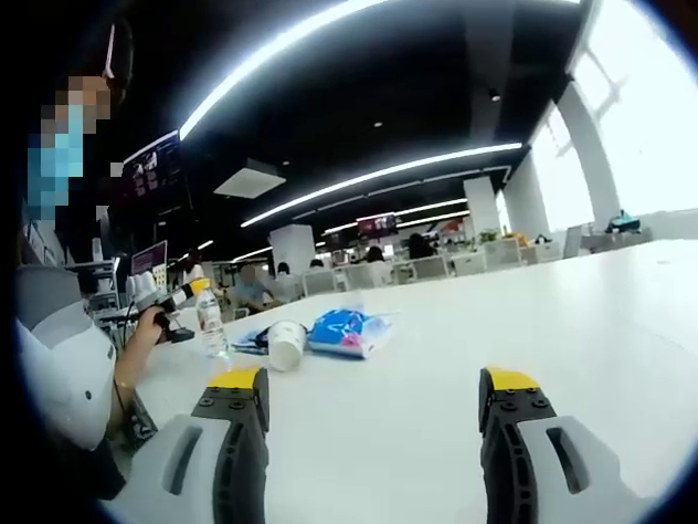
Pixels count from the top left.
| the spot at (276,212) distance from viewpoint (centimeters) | 523.1 |
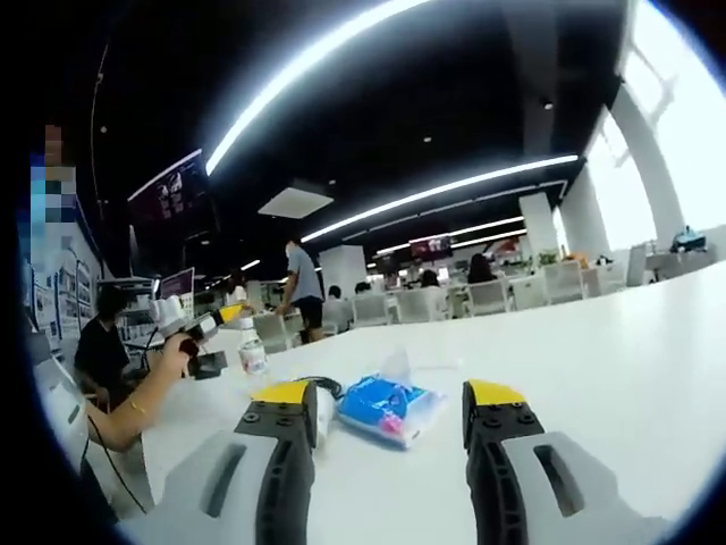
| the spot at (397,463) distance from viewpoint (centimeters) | 21.3 |
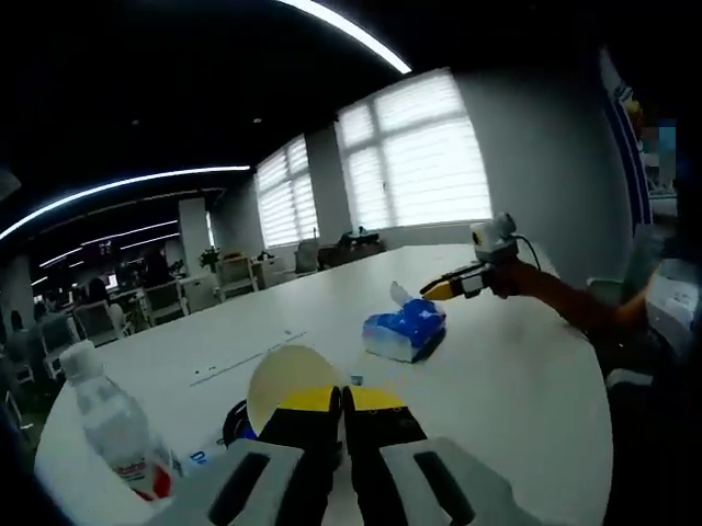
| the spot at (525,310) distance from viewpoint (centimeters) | 40.0 |
